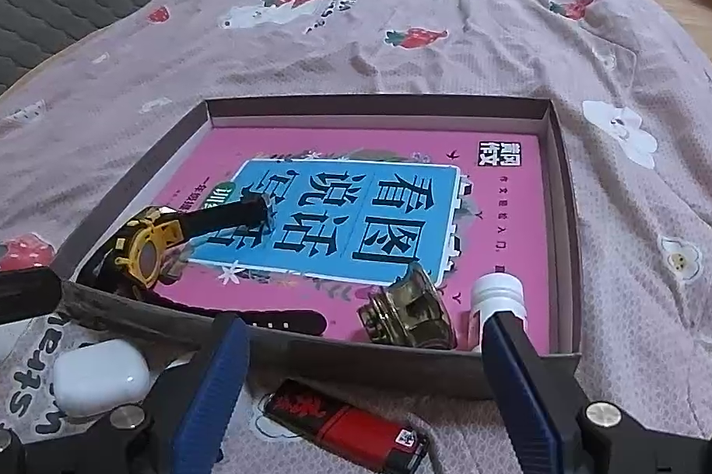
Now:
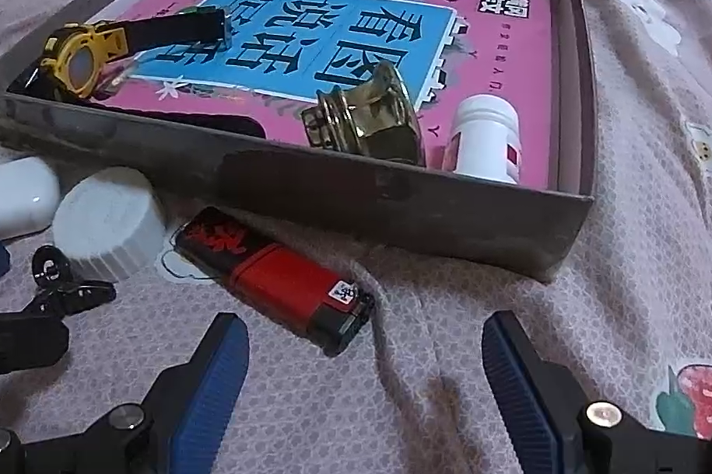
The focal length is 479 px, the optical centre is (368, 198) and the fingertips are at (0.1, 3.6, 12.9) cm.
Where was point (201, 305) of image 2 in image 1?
[297, 458]
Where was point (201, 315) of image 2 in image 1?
[298, 465]
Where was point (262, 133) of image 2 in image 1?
[324, 324]
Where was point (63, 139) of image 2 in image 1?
[141, 324]
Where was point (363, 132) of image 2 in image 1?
[407, 326]
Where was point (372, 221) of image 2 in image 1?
[418, 381]
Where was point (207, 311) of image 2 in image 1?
[302, 461]
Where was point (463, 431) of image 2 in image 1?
out of view
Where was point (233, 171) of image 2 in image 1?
[300, 351]
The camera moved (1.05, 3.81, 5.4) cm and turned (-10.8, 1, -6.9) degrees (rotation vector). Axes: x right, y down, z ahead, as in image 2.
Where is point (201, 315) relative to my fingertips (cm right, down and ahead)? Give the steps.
Same point in image 1: (298, 465)
Lens distortion: large, but it has little effect on this depth
With the camera's turn undone = (298, 465) rotated by (10.8, -1, 6.9) degrees = (271, 348)
Parallax in x = 271 - 201 = 70 px
Pixels from centre = 271 - 368 = -97 px
Depth = (focal length * move right - pixels from centre * move ahead) / parallax = (479 * 1.05 - (-97) * 5.4) / 70 = (502.95 - (-523.8)) / 70 = 1026.75 / 70 = 14.7 cm
Right of the camera ≈ -5.5 cm
Down from the camera ≈ 3.9 cm
Offset = (right, down, depth) - fingertips = (-5.5, 3.9, 14.7) - (0.1, 3.6, 12.9) = (-5.6, 0.3, 1.8) cm
Between the fingers? no
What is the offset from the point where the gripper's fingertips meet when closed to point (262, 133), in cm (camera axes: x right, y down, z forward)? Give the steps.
Same point in image 1: (324, 324)
Lens distortion: small
With the camera's turn undone = (324, 324) rotated by (10.8, -1, 6.9) degrees = (308, 225)
Parallax in y = 225 - 133 = 92 px
Pixels from centre = 225 - 198 = 27 px
Depth = (focal length * move down - pixels from centre * move ahead) / parallax = (479 * 3.81 - 27 * 5.4) / 92 = (1824.99 - 145.8) / 92 = 1679.19 / 92 = 18.3 cm
Right of the camera = (x - centre x) * depth / focal length = (262 - 368) * 18.3 / 479 = -4.0 cm
Down from the camera = (y - centre y) * depth / focal length = (133 - 198) * 18.3 / 479 = -2.5 cm
Offset = (right, down, depth) - fingertips = (-4.0, -2.5, 18.3) - (0.1, 3.6, 12.9) = (-4.1, -6.1, 5.4) cm
Between the fingers? no
